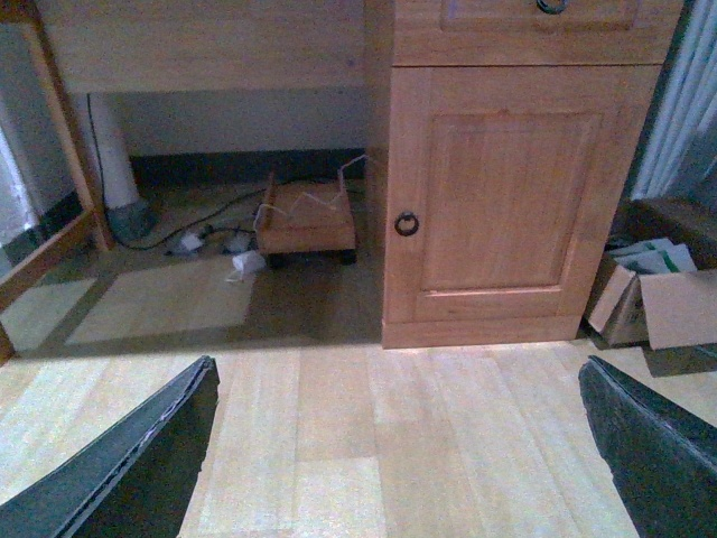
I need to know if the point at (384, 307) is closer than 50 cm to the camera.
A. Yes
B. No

B. No

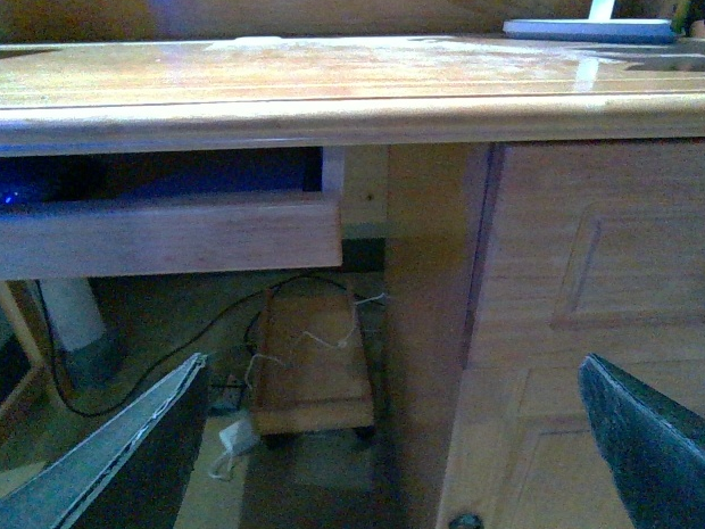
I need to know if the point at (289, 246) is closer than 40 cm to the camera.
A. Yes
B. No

A. Yes

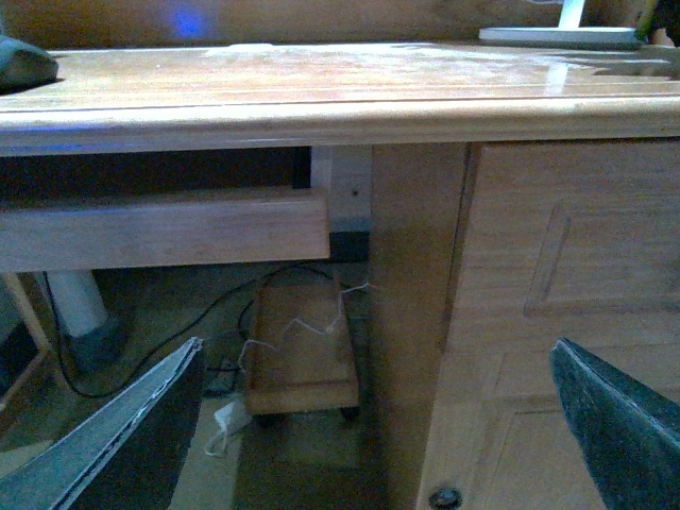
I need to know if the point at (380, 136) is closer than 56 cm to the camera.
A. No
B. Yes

B. Yes

